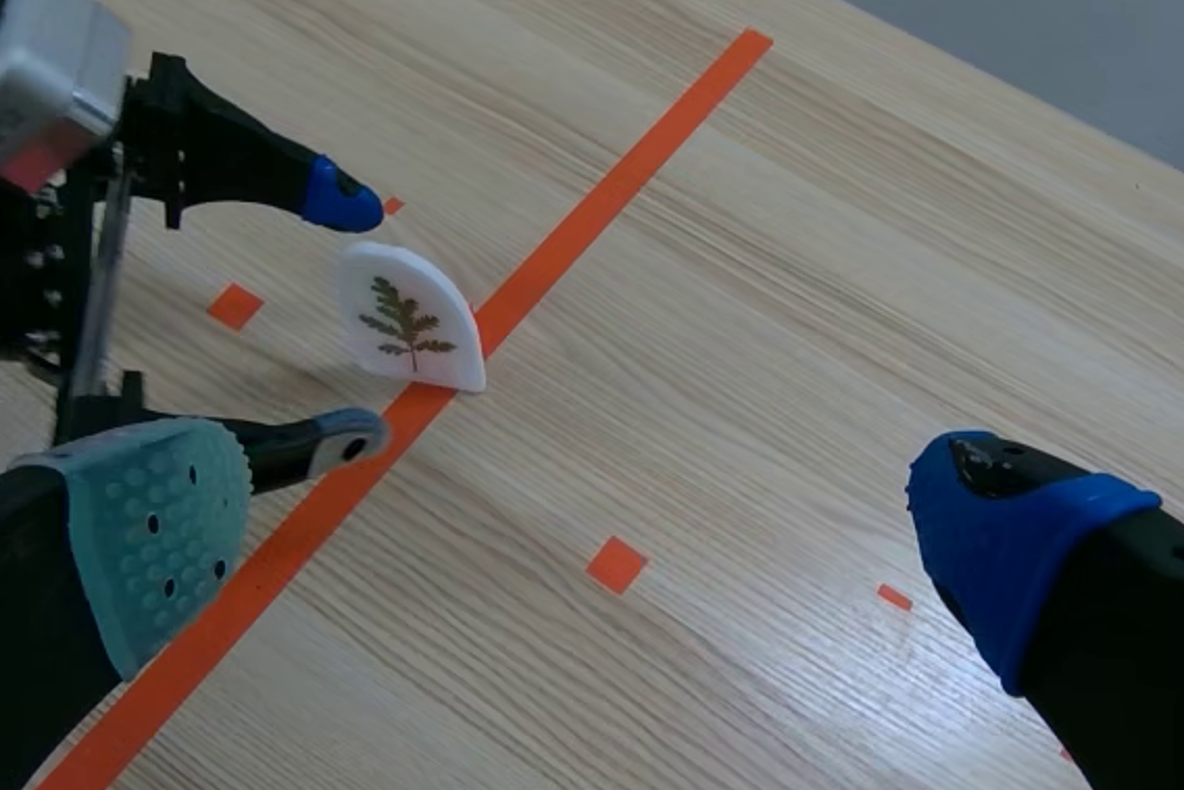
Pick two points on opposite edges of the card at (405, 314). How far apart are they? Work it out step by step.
Real span ≈ 5.5 cm
Edge pixels: (339, 302), (477, 328)
Span in pixels = sqrt((477 - 339)^2 + (328 - 302)^2) = 140 px
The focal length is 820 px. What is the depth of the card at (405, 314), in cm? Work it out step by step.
Depth = focal length * real span / span in pixels = 820 * 5.5 / 140 = 32.2 cm
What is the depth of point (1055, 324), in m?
0.424
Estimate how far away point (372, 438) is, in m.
0.298
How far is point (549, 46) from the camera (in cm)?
46.8
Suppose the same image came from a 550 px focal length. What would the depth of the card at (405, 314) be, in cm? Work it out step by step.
Depth = focal length * real span / span in pixels = 550 * 5.5 / 140 = 21.6 cm
